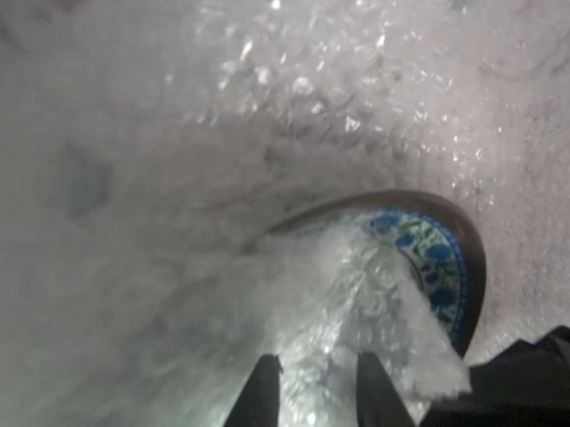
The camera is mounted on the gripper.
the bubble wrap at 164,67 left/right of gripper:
Left
